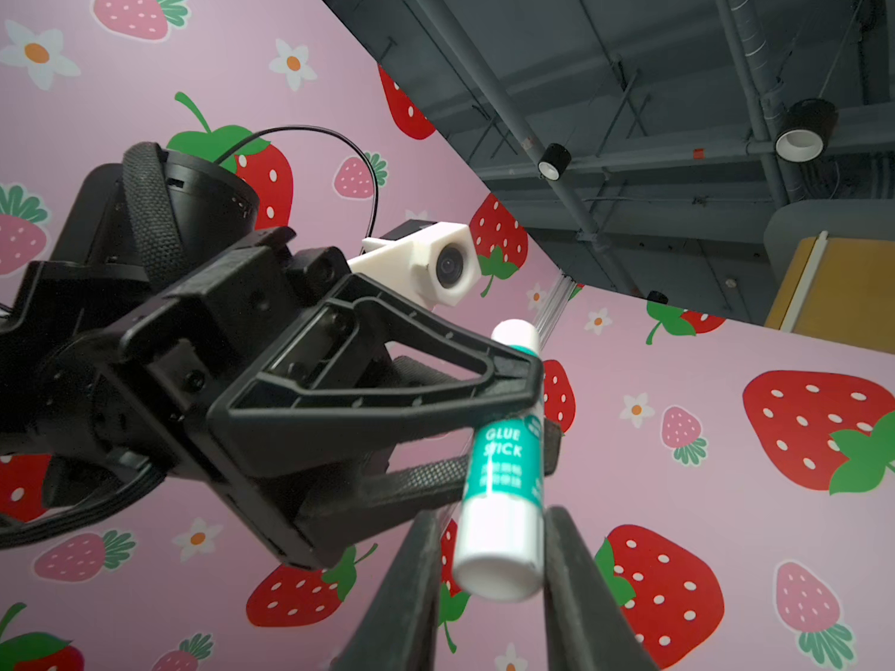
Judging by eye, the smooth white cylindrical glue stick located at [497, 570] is 8cm from the camera.
